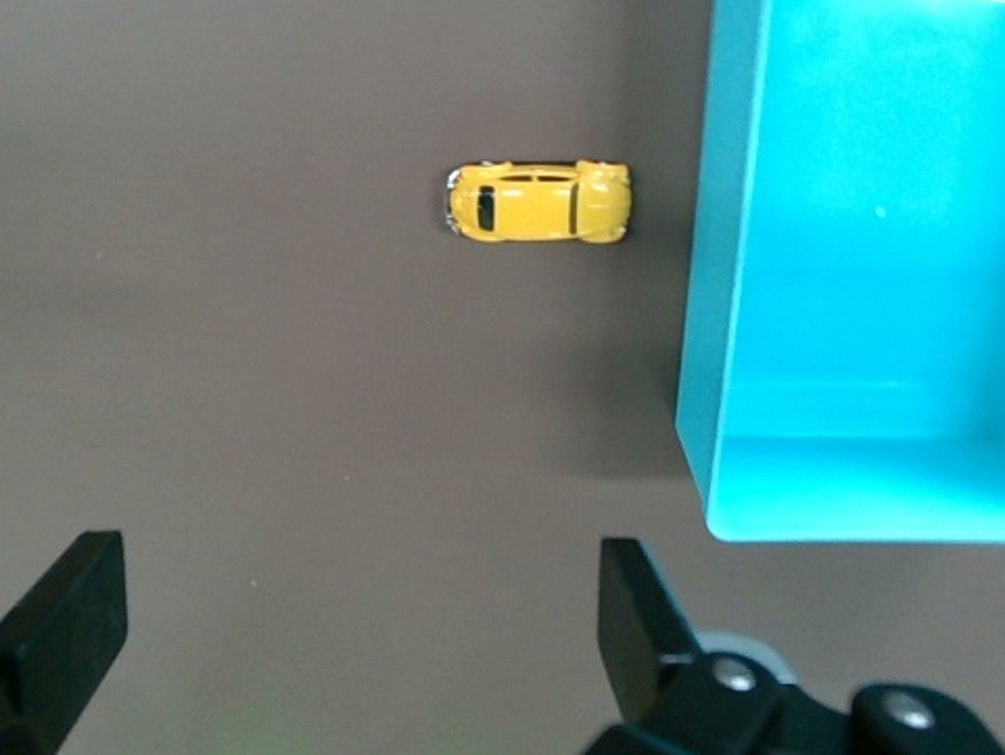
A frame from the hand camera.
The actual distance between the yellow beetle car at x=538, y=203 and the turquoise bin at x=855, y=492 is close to 0.252 m.
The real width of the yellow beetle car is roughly 0.046 m.
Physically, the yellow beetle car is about 0.108 m in length.
